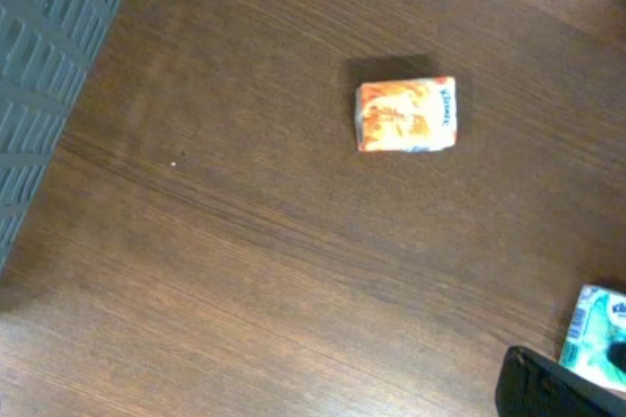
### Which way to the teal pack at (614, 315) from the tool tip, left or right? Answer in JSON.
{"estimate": "right"}

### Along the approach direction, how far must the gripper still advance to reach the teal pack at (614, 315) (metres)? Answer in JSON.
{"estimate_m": 0.258}

